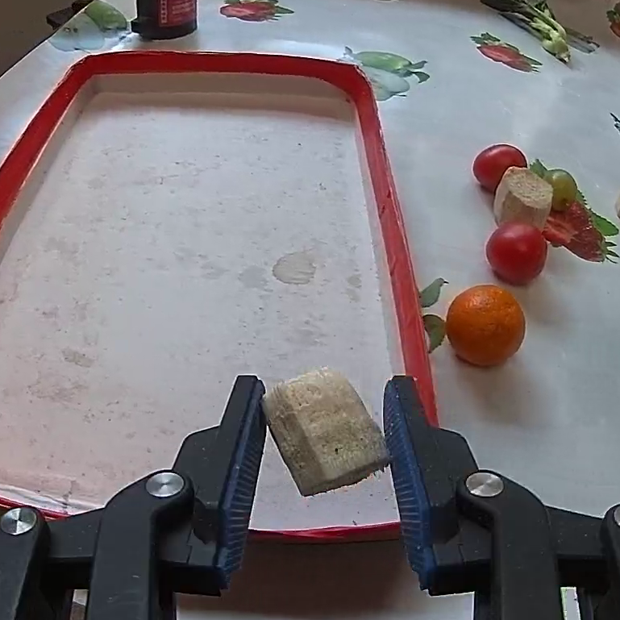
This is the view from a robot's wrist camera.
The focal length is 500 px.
With x increasing to the right across the image, is the x-coordinate of the beige loofah-like chunk greater than that of the green tomato seen at 562,187?
No.
If fog creeps into the image from the bottom edge, which of the green tomato seen at 562,187 or the beige loofah-like chunk is swallowed first?
The beige loofah-like chunk.
First claim: the beige loofah-like chunk is nearer the camera than the green tomato seen at 562,187. Second claim: the green tomato seen at 562,187 is nearer the camera than the beige loofah-like chunk. Which is true, the second claim or the first claim?
The first claim.
If fog creeps into the image from the top edge, which of the green tomato seen at 562,187 or the beige loofah-like chunk is swallowed first?
The green tomato.
Under the convention that brightness falls off with distance from the lens in a depth image, which object shows up more dimly, the beige loofah-like chunk or the green tomato seen at 562,187?
The green tomato.
Leave the leftmost of the two items and take the other. Which one gets taken, the beige loofah-like chunk or the green tomato seen at 562,187?
The green tomato.
